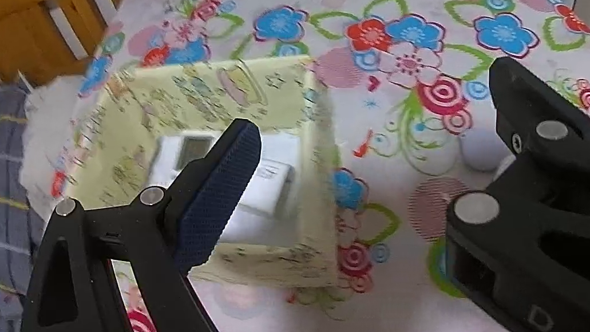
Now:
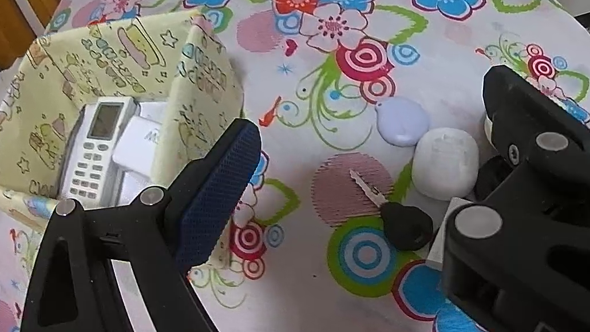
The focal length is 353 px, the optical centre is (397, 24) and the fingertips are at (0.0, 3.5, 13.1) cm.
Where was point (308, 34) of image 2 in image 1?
[387, 71]
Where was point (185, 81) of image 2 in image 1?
[314, 124]
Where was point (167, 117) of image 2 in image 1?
[302, 158]
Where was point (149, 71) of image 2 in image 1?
[246, 108]
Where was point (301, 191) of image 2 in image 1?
[400, 213]
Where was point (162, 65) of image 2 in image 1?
[263, 103]
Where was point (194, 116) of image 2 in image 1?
[322, 155]
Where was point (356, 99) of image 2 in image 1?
[440, 131]
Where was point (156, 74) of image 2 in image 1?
[254, 111]
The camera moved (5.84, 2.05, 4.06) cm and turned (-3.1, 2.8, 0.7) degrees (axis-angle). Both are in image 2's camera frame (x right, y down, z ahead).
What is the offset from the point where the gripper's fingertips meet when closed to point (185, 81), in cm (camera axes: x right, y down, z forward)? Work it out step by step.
Same point in image 1: (314, 124)
Lens distortion: too large to triangulate
Depth ~ 17.5 cm
Right of the camera ~ -12.2 cm
Down from the camera ~ 3.3 cm
From the fingertips = (right, down, depth) - fingertips = (-12.2, 3.3, 17.5) - (0.0, 3.5, 13.1) = (-12.2, -0.2, 4.4) cm
Would closing now pinch that exact spot? no
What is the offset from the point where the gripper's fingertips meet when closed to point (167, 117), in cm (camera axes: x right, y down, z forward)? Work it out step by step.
Same point in image 1: (302, 158)
Lens distortion: too large to triangulate
Depth ~ 15.2 cm
Right of the camera ~ -12.1 cm
Down from the camera ~ 4.9 cm
From the fingertips = (right, down, depth) - fingertips = (-12.1, 4.9, 15.2) - (0.0, 3.5, 13.1) = (-12.1, 1.4, 2.1) cm
Would closing now pinch that exact spot? no
